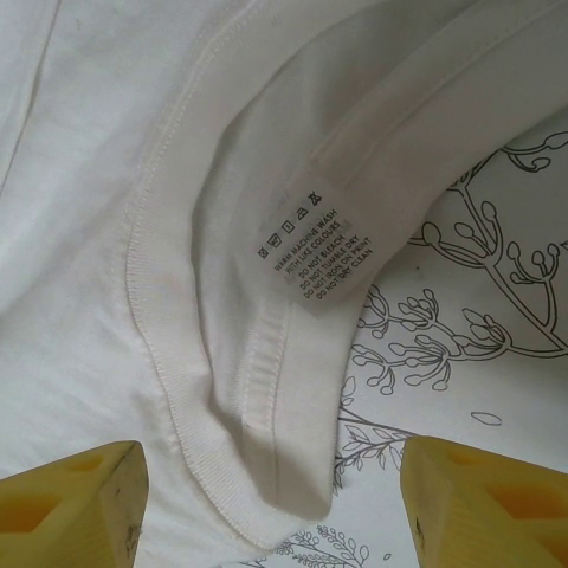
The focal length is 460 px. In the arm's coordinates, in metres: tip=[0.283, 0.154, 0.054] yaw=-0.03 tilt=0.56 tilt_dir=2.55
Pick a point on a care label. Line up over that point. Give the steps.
Care label: pixel (314, 245)
Spot straight below the gripper: (342, 389)
Gap right in the image ≈ -0.003 m
Gap up in the image ≈ 0.041 m
Image right, in the arm's axes = (cos(yaw), sin(yaw)) = (cos(-0.03), sin(-0.03)) = (1.000, -0.030)
Image up, in the arm's axes = (-sin(yaw), cos(yaw)) = (0.030, 1.000)
Move = gap right × image right + gap up × image up = -0.003 × (1.000, -0.030) + 0.041 × (0.030, 1.000) = (-0.002, 0.041) m
Target = tip + move = (0.283, 0.154) + (-0.002, 0.041) = (0.281, 0.195) m
Length of the move = √((-0.002)² + 0.041²) = 0.041 m
Already lined up (within 0.02 m)? 0.041 ≥ 0.02, so no
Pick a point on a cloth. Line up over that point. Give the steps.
Cloth: pixel (92, 154)
Spot straight below the gripper: (342, 389)
Gap right in the image ≈ -0.087 m
Gap up in the image ≈ 0.070 m
Image right, in the arm's axes = (cos(yaw), sin(yaw)) = (cos(-0.03), sin(-0.03)) = (1.000, -0.030)
Image up, in the arm's axes = (-sin(yaw), cos(yaw)) = (0.030, 1.000)
Move = gap right × image right + gap up × image up = -0.087 × (1.000, -0.030) + 0.070 × (0.030, 1.000) = (-0.085, 0.073) m
Target = tip + move = (0.283, 0.154) + (-0.085, 0.073) = (0.198, 0.227) m
Length of the move = √((-0.085)² + 0.073²) = 0.112 m
Already lined up (within 0.02 m)? 0.112 ≥ 0.02, so no
